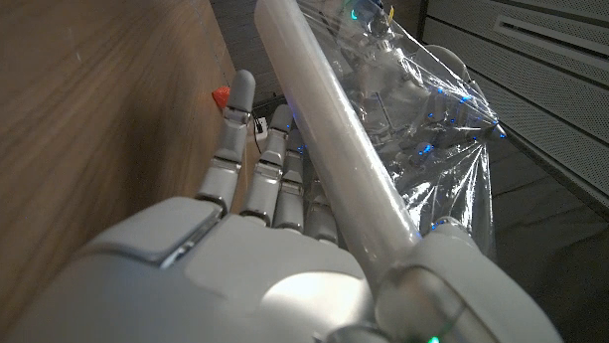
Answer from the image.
Input: How far into the scene is the spot at pixel column 172, row 121, counting from the camera? Report lengths in cm. A rough figure will do. Answer in a sentence.
Output: Looking through the camera, the spot at pixel column 172, row 121 is about 28 centimetres away.
Input: Give me the range from the camera to the spot at pixel column 568, row 245. Report lengths in cm. A rough figure will do. Answer in a sentence.
Output: The spot at pixel column 568, row 245 has a depth from the camera of 48 centimetres.
Input: Which would the camera see as farther away: the spot at pixel column 483, row 24 or the spot at pixel column 548, row 232? Answer in a sentence.
Output: Of the pair the spot at pixel column 483, row 24 and the spot at pixel column 548, row 232, the one farther out is the spot at pixel column 483, row 24.
Input: Where along the depth axis is the spot at pixel column 87, row 226, counting from the camera? Report lengths in cm. A rough figure will do. Answer in a sentence.
Output: As far as I can tell, the spot at pixel column 87, row 226 is 14 centimetres from the camera.
Input: Determine the distance from the spot at pixel column 483, row 24 to the spot at pixel column 141, row 178. Report lengths in cm. A rough figure will do. Answer in a sentence.
Output: The vector from the spot at pixel column 483, row 24 to the spot at pixel column 141, row 178 has a length of 178 centimetres.
